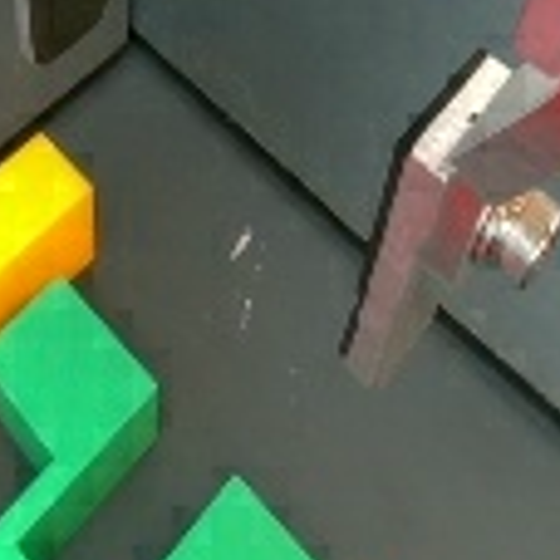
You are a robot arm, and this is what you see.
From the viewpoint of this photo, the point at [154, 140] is 40.6 centimetres away.
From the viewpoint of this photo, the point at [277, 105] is 39.6 centimetres away.
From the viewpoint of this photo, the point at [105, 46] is 42.0 centimetres away.
